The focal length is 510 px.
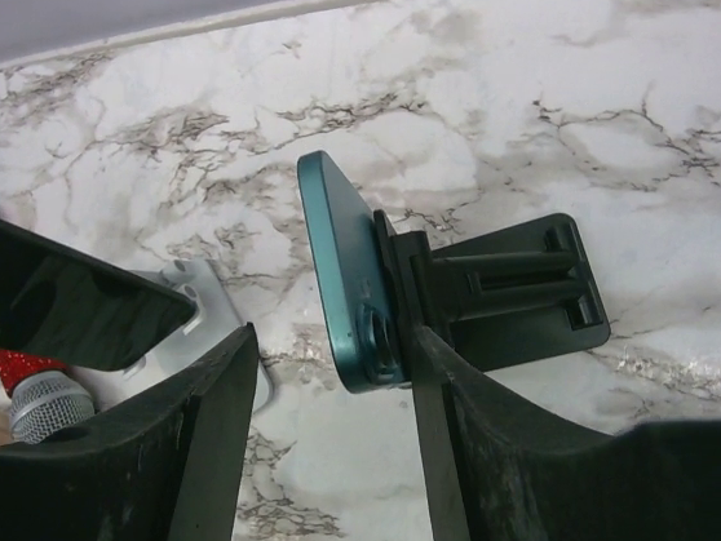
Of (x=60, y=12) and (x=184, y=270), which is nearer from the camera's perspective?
(x=184, y=270)

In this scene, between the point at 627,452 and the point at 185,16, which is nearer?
the point at 627,452

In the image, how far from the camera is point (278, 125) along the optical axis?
0.34 metres

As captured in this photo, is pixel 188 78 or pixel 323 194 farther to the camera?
pixel 188 78

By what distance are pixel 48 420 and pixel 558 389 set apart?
311 mm

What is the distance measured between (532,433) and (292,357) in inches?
9.82

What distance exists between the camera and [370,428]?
0.29 metres

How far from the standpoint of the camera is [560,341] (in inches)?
9.89

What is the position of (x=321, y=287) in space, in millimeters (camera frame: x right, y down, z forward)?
(-11, 4, 135)

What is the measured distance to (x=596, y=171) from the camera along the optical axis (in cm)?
26.5

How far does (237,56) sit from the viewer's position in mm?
363

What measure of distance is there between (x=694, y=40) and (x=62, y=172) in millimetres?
444

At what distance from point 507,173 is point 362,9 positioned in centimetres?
15.0

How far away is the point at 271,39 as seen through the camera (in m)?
0.35

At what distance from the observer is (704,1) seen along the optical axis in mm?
258

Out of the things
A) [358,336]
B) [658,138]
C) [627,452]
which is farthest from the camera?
[658,138]

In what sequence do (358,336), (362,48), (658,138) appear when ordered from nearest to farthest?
(358,336), (658,138), (362,48)

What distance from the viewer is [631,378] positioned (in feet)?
0.80

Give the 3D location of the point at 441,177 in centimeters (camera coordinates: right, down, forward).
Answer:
(4.7, -5.4, 29.4)

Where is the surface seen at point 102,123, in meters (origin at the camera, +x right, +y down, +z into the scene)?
(-0.207, -0.118, 0.402)

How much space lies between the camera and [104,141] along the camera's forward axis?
39.8cm

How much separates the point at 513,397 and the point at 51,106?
0.48 m

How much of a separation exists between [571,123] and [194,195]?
248mm
